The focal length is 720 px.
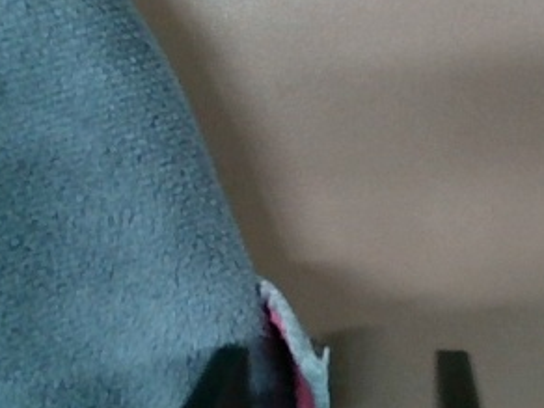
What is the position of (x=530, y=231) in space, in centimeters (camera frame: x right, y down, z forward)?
(6.4, 0.7, 17.3)

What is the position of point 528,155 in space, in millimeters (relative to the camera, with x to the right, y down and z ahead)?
(62, -11, 168)

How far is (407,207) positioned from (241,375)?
0.055m

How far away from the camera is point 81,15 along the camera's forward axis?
155 millimetres

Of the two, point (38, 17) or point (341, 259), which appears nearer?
point (38, 17)

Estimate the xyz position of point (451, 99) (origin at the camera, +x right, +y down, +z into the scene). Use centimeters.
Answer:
(4.3, -2.5, 16.8)

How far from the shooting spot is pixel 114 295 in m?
0.171

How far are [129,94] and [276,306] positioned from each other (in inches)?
2.22

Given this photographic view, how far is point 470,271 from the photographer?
0.586ft

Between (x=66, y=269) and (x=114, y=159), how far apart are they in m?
0.027

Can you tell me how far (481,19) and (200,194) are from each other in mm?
76

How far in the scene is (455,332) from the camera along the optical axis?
0.183 meters

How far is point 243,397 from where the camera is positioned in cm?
16.5

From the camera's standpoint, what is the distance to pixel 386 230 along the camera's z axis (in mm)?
180

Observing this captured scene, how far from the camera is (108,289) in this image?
171 millimetres

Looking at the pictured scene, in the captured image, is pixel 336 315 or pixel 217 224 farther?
pixel 336 315

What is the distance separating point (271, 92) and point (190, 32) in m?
0.024

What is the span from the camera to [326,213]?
0.182m

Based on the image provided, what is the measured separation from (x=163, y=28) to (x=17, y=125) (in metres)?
0.040

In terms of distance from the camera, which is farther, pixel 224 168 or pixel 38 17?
pixel 224 168

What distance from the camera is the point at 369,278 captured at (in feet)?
0.603
